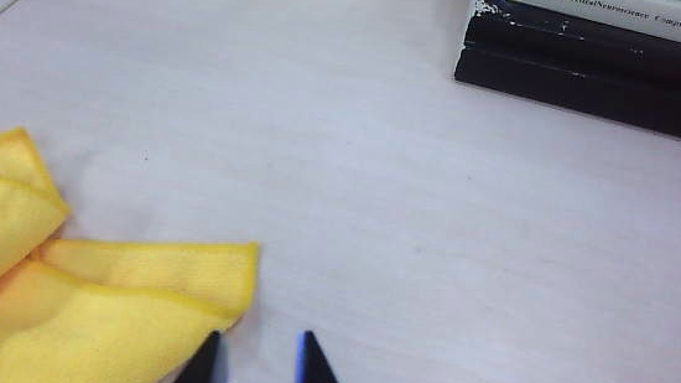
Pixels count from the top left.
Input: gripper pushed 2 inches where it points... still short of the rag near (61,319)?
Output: yes
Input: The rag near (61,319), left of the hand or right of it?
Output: left
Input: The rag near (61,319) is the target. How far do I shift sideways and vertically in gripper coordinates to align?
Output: 3.9 inches to the left; 4.5 inches down
